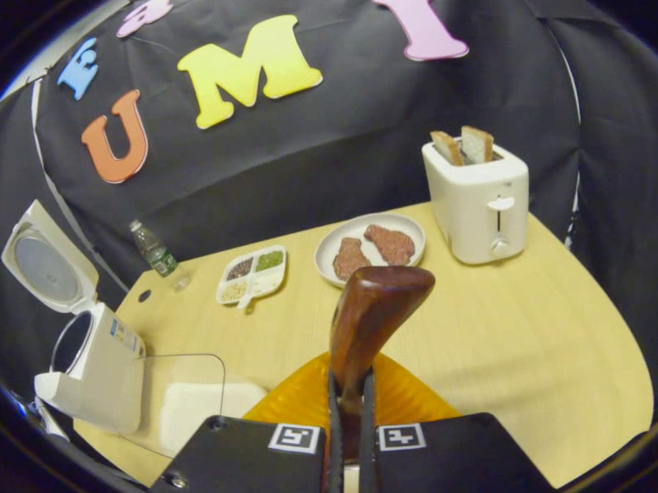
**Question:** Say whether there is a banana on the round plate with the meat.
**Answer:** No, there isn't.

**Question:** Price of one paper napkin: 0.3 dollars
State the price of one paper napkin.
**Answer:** 0.3 dollars.

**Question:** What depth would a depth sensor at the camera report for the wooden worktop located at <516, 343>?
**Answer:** The wooden worktop located at <516, 343> sits 23.9 centimeters from the camera.

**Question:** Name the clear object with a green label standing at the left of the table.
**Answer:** A plastic bottle.

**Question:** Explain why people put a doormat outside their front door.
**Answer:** It lets people wipe dirt off their shoes before going inside.

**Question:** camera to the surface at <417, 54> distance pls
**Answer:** The camera is separated from the surface at <417, 54> by 44.7 centimeters.

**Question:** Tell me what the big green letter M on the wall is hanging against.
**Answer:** The M is yellow, and it's against black fabric.

